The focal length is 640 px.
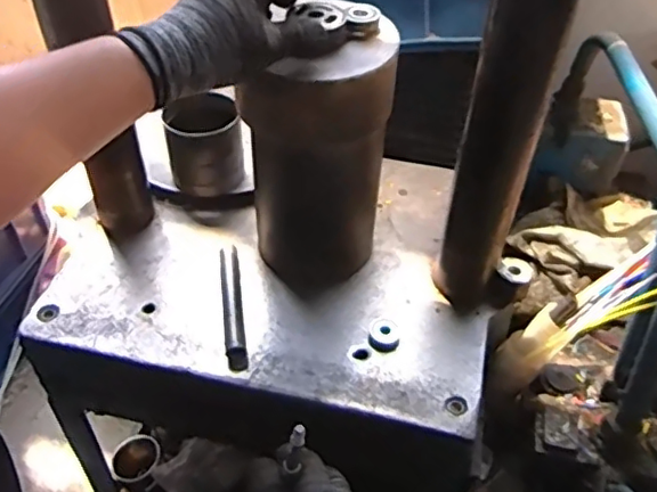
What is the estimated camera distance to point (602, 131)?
93.4cm

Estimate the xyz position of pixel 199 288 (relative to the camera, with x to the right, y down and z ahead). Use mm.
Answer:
(-136, 45, 676)

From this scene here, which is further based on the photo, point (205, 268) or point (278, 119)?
point (205, 268)

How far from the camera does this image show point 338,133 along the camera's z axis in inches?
21.27

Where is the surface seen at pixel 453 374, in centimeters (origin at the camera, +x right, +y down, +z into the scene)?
(12.0, 12.3, 61.7)

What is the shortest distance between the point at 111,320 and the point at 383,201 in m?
0.339

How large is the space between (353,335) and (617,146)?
21.06 inches

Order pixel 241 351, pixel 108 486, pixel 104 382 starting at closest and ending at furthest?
pixel 241 351, pixel 104 382, pixel 108 486

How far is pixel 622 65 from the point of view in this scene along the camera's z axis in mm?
780

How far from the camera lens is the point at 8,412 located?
1044mm

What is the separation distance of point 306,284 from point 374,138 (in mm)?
183

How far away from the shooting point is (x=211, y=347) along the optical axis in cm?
63.1

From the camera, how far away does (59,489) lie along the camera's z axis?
955 mm

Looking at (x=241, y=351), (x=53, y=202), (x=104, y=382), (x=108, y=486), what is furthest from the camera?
(x=53, y=202)

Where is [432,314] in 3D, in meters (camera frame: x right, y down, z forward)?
(0.108, 0.071, 0.666)

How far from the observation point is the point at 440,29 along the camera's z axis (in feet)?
2.558

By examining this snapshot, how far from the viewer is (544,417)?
0.681 meters

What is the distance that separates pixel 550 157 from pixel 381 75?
498 millimetres

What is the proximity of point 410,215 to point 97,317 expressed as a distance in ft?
1.203

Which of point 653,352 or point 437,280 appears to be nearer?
point 653,352

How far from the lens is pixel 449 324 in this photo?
2.161ft

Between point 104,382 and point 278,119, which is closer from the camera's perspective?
point 278,119

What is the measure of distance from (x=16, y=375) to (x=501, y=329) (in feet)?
2.604
